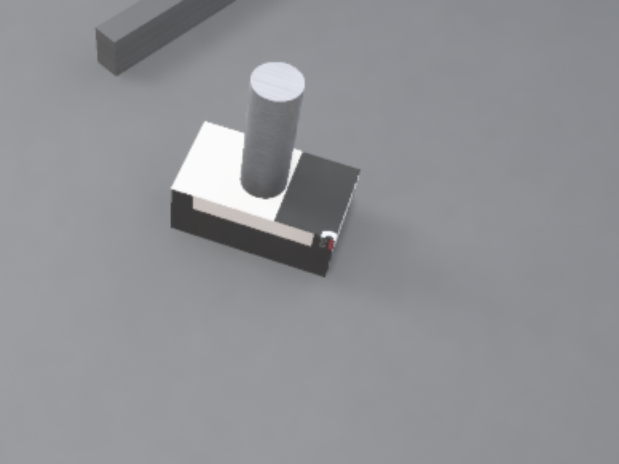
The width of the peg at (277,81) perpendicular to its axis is 0.019 metres.
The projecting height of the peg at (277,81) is 0.053 metres.
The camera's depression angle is 53 degrees.
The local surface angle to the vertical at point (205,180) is 90 degrees.
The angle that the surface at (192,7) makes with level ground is 90 degrees.
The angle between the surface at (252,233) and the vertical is 0 degrees.
